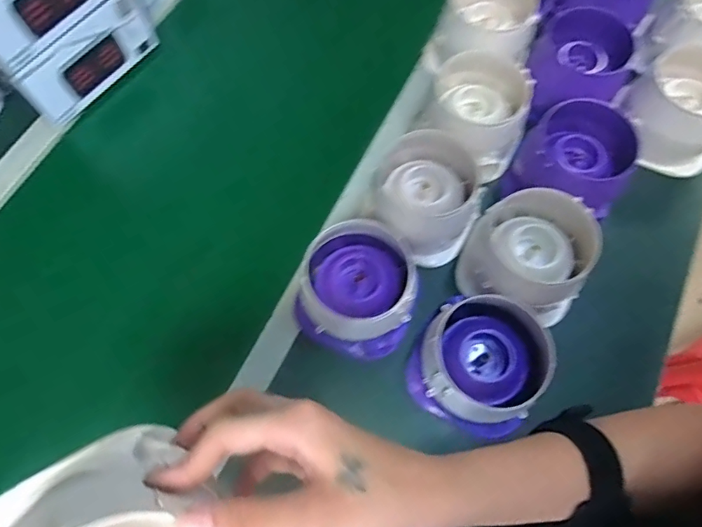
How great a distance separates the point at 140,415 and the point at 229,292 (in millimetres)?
237

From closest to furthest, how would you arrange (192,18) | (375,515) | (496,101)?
(375,515) < (496,101) < (192,18)

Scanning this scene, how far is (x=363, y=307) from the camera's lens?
0.53m

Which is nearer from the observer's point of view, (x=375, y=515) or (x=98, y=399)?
(x=375, y=515)

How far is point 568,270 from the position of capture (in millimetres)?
567

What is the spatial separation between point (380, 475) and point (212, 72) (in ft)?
2.69

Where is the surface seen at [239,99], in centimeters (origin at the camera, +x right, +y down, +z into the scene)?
(-20.5, -30.4, 89.1)

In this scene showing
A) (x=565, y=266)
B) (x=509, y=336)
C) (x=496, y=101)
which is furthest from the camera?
(x=496, y=101)

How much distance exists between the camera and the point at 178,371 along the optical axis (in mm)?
771

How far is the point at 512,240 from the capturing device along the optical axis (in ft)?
1.77

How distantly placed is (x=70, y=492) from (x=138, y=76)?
709 mm

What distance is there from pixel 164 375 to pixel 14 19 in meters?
0.51

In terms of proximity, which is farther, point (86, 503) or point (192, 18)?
point (192, 18)

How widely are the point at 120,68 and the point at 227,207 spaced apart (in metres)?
0.27

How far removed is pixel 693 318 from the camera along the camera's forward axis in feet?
4.65

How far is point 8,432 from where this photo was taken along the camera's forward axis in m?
0.65

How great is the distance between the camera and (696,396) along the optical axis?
1.19 meters

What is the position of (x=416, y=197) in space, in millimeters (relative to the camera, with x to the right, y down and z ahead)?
(78, -78, 574)

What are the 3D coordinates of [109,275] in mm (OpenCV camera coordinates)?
(-384, 18, 767)

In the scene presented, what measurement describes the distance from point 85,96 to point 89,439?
489 millimetres

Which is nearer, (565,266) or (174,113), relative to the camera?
(565,266)

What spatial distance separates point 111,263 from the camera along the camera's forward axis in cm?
77.1

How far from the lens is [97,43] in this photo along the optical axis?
661 millimetres
